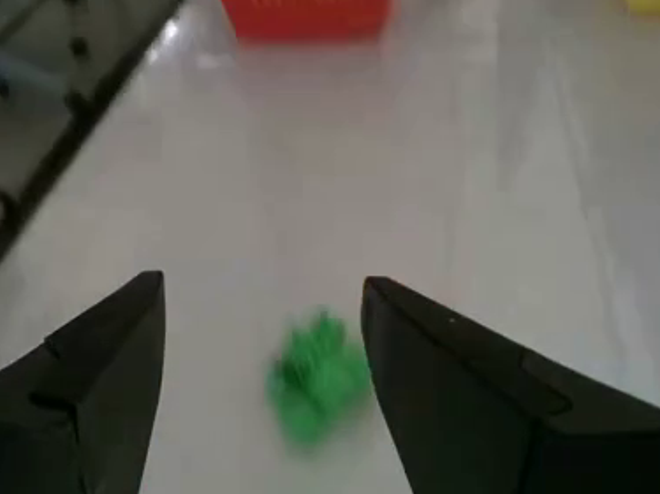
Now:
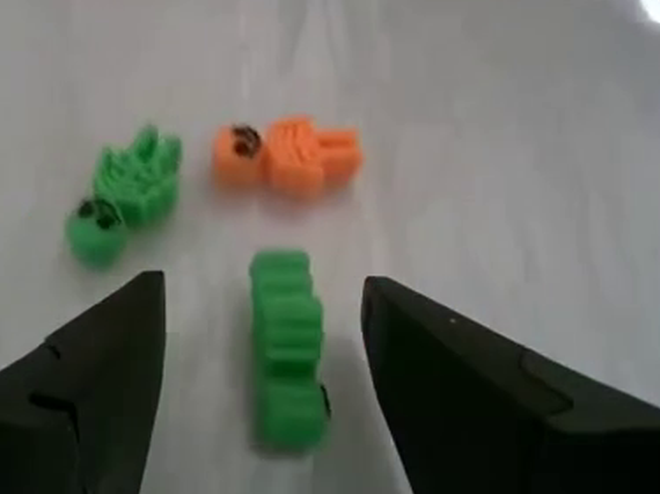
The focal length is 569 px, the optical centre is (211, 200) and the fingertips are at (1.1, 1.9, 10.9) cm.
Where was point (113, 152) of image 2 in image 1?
[298, 331]
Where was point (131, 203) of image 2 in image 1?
[306, 369]
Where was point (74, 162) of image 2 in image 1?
[269, 325]
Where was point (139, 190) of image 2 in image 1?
[313, 360]
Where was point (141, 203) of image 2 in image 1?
[313, 369]
